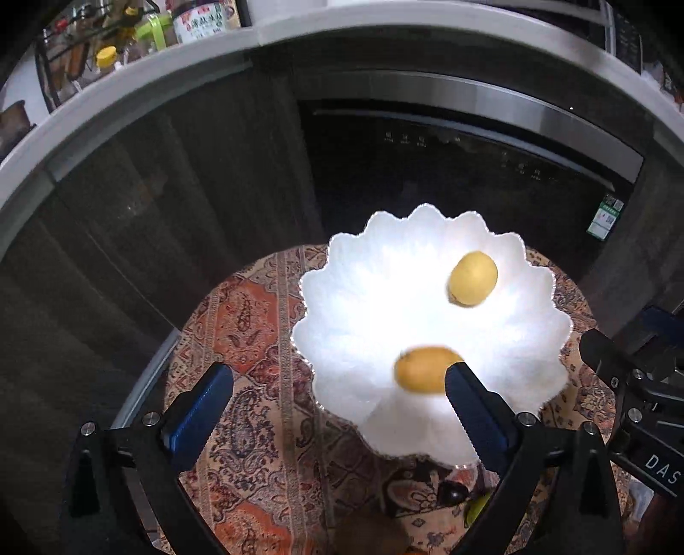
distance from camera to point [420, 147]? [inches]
14.1
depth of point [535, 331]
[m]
0.226
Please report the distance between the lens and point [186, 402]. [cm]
7.3
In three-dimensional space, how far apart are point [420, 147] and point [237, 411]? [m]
0.446
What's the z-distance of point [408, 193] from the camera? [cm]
44.5
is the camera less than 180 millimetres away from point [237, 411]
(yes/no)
no
